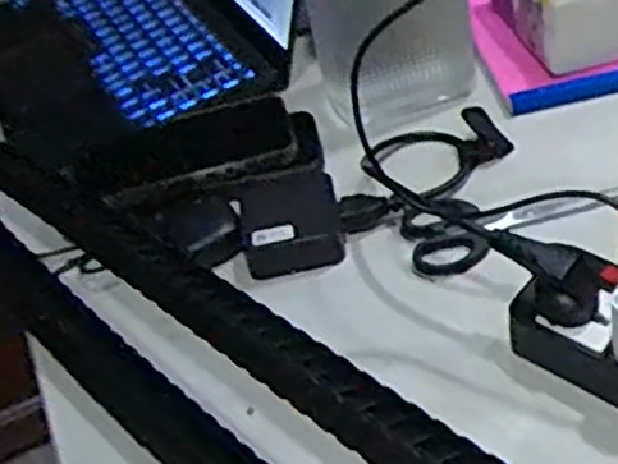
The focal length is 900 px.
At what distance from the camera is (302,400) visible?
17.93 inches

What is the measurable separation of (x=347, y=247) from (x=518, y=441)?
0.189m

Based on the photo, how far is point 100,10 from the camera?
2.933 feet

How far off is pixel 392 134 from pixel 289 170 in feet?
0.288

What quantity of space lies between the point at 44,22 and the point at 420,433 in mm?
679

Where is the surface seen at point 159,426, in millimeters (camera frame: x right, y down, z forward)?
(-91, 120, 598)

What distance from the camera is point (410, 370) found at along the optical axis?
54.5 cm

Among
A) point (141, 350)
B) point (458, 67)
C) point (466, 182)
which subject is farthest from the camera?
point (458, 67)

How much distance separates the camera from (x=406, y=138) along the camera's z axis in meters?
0.698

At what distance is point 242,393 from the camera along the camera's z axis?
0.555 metres

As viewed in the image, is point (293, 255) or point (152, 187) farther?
point (152, 187)

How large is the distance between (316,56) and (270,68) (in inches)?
1.66

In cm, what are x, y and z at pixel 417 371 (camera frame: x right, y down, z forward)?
(6.5, 8.2, 54.2)

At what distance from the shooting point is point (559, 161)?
0.680 meters

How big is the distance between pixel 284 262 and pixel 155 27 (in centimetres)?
33.7

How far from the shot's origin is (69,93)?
0.809m

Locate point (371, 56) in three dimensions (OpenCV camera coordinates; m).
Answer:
(0.050, -0.142, 0.719)

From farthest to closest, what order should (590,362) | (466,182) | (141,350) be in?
1. (466,182)
2. (141,350)
3. (590,362)

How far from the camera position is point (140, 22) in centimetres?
86.1

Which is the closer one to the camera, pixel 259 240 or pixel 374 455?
pixel 374 455

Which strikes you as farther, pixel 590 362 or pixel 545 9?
pixel 545 9

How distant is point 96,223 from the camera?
0.677 metres

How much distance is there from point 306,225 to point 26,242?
0.715 ft
